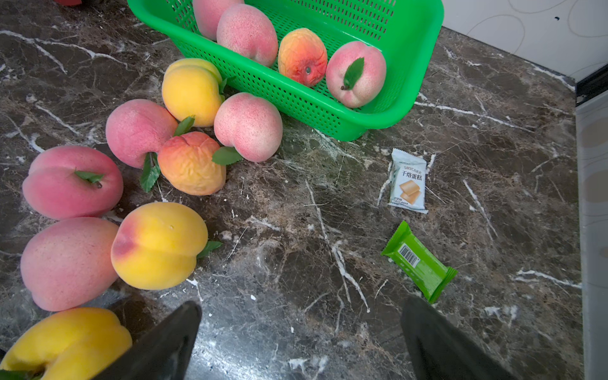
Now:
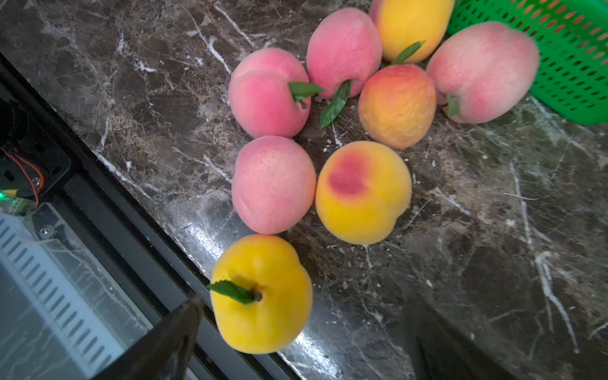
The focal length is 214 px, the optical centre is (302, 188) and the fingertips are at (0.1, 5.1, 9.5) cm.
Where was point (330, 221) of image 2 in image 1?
[125, 279]
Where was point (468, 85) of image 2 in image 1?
[232, 140]
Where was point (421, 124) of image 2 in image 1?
[207, 175]
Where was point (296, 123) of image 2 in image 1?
[99, 200]
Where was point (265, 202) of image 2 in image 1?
[44, 284]
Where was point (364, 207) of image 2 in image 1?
[139, 261]
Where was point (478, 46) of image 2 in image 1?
[227, 113]
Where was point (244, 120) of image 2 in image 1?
[41, 212]
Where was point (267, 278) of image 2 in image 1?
[53, 352]
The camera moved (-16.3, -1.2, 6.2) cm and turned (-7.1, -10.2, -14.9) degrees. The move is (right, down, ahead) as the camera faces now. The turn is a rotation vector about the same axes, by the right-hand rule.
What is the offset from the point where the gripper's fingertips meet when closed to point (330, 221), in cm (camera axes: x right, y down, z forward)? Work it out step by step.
Same point in image 1: (125, 279)
Lens distortion: small
Without the rotation = (125, 279) rotated by (7.1, 10.2, 14.9) degrees = (174, 204)
Shift in x = 174 − 330 = -156 px
Pixels from centre = 174 − 302 = -128 px
Depth = (focal length × move right − pixels from centre × move ahead) ÷ shift = (214 × (-16.3) − (-128) × 6.2) ÷ (-156) = (-3488.2 − (-793.6)) ÷ (-156) = -2694.6 ÷ (-156) = 17.3 cm
Right of the camera ≈ 2.2 cm
Down from the camera ≈ 2.5 cm
Offset = (right, down, depth) − fingertips = (2.2, 2.5, 17.3) − (0.1, 5.1, 9.5) = (2.1, -2.6, 7.8) cm
Would closing now pinch that exact spot? no
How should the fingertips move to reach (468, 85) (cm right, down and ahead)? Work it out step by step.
Same point in image 1: (232, 140)
Lens distortion: small
Without the rotation = (232, 140) rotated by (7.1, 10.2, 14.9) degrees = (288, 102)
Shift in x = 288 − 468 = -180 px
Pixels from centre = 288 − 302 = -14 px
Depth = (focal length × move right − pixels from centre × move ahead) ÷ shift = (214 × (-16.3) − (-14) × 6.2) ÷ (-180) = (-3488.2 − (-86.8)) ÷ (-180) = -3401.4 ÷ (-180) = 18.9 cm
Right of the camera ≈ 14.7 cm
Down from the camera ≈ -8.4 cm
Offset = (right, down, depth) − fingertips = (14.7, -8.4, 18.9) − (0.1, 5.1, 9.5) = (14.6, -13.5, 9.4) cm
Would closing now pinch that exact spot? no
